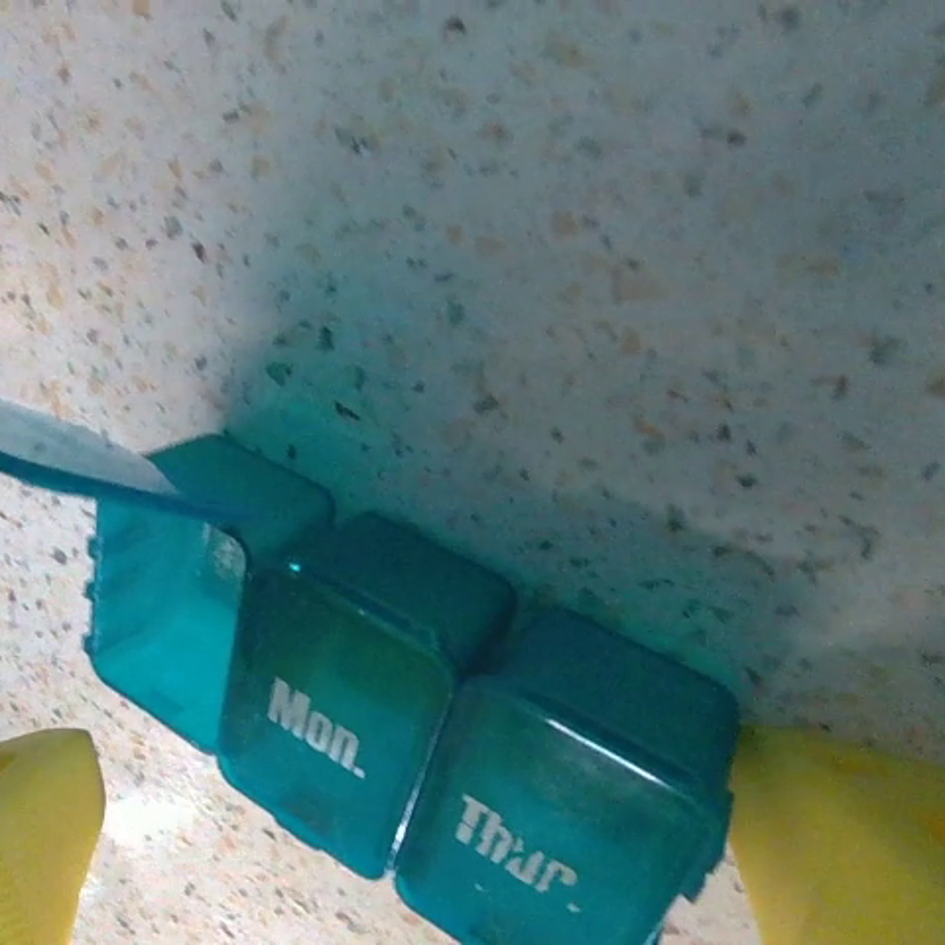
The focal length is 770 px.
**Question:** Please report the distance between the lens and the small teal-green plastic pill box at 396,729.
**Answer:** about 9.0 centimeters

